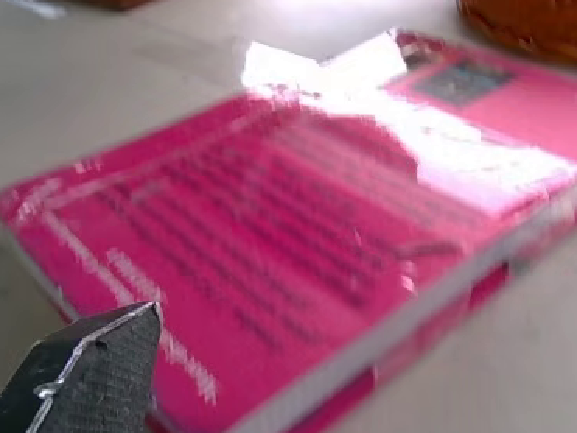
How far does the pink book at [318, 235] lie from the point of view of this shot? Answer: Relative to the camera, the pink book at [318, 235] sits at a depth of 16.8 cm.
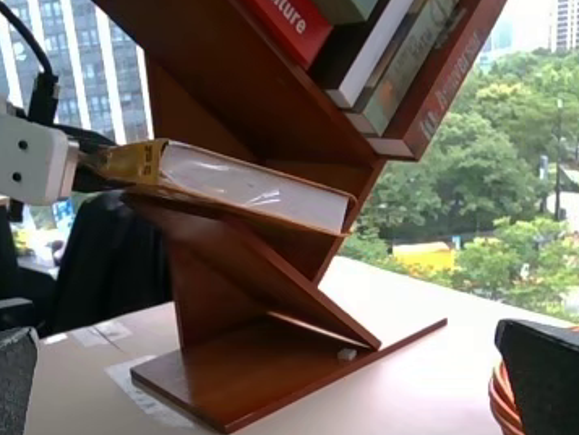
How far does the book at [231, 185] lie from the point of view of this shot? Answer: Relative to the camera, the book at [231, 185] sits at a depth of 38.1 cm.
